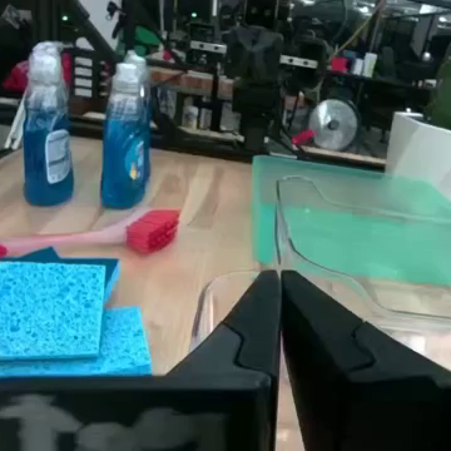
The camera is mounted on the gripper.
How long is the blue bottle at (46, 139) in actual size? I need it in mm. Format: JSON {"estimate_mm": 176}
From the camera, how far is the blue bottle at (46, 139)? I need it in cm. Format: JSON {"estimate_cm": 44.0}
